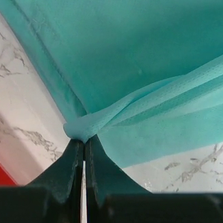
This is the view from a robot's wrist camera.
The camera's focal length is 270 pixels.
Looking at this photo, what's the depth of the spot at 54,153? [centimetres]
Roughly 22.7 centimetres
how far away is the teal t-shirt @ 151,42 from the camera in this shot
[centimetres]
Roughly 18.3 centimetres
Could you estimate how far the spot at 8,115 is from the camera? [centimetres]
Roughly 19.9 centimetres
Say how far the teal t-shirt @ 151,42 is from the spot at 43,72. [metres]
Roughly 0.077 metres
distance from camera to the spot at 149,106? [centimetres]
Roughly 17.7 centimetres
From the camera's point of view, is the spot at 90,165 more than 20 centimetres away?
No
